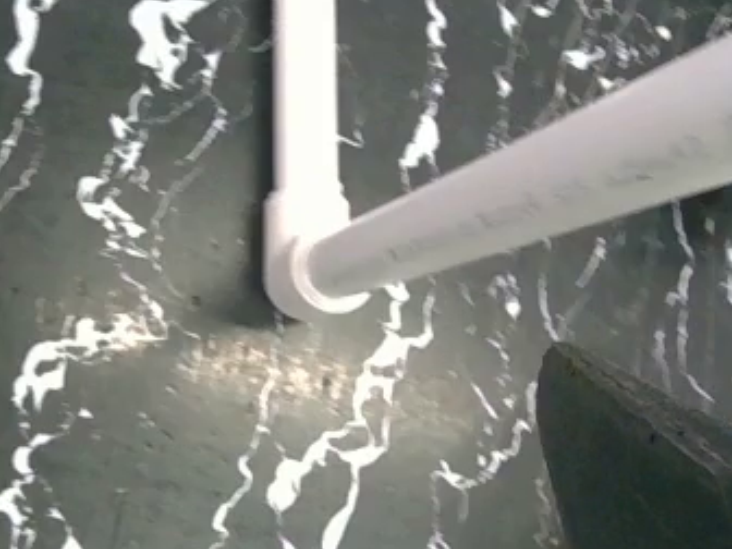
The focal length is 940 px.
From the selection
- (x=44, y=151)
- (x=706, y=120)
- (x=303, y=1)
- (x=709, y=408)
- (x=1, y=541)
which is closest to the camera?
(x=706, y=120)

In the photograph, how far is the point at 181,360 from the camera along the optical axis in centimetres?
37.1

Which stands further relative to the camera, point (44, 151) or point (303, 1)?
point (303, 1)

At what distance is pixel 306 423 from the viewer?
15.24 inches

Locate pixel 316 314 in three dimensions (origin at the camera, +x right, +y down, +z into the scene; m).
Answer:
(-0.020, 0.015, 0.363)

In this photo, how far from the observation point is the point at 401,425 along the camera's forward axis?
1.322 ft

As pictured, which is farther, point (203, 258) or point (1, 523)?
point (203, 258)

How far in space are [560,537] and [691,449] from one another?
13.40 inches

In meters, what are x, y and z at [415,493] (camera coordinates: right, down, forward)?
(0.019, 0.091, 0.401)

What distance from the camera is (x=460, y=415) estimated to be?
0.414 meters

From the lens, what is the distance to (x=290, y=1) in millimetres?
387

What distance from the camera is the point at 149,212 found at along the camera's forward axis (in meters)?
0.375

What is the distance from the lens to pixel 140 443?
0.360 m

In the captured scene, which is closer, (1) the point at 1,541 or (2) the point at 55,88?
(1) the point at 1,541

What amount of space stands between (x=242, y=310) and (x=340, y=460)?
0.074 metres

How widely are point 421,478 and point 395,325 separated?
0.065 m

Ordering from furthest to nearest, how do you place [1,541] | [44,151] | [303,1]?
1. [303,1]
2. [44,151]
3. [1,541]

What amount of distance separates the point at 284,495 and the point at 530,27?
0.250 meters

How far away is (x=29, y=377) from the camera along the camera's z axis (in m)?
0.347

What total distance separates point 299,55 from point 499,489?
0.203 metres

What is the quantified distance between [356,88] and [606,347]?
16.6 cm

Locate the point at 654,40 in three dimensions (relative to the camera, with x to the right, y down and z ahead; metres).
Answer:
(0.145, -0.119, 0.489)

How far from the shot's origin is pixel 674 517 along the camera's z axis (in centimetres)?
10.4
